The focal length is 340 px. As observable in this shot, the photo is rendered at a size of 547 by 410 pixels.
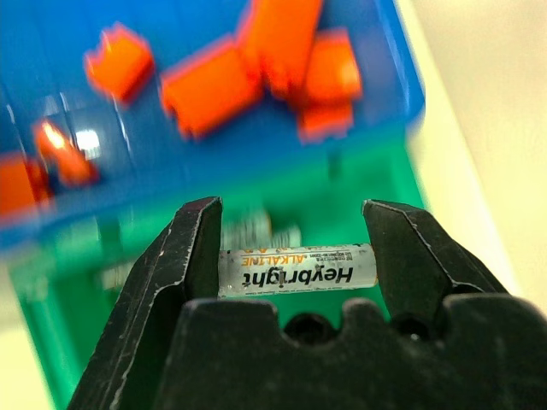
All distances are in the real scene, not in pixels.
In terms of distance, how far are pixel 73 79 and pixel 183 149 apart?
0.227ft

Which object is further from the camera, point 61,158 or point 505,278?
point 505,278

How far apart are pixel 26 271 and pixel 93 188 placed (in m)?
0.05

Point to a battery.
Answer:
(297, 269)

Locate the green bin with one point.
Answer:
(358, 174)

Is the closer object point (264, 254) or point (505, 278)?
point (264, 254)

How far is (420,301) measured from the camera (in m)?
0.07

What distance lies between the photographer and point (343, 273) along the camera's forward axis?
99mm

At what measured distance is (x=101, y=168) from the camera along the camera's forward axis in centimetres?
17.5

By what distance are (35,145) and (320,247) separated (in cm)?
15.7

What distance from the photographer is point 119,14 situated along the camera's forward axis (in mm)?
186

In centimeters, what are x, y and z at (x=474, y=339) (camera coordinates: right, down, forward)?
(3.3, 2.2, 5.4)

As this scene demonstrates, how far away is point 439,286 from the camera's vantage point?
6.4 cm

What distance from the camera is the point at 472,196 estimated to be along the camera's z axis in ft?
0.70

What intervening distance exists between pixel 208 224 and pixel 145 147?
112 millimetres

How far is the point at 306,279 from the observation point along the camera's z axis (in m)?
0.10

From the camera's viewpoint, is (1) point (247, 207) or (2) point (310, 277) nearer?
(2) point (310, 277)

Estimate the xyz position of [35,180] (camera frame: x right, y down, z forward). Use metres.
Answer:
(-0.113, -0.012, 0.161)

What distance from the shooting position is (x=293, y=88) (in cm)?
16.9
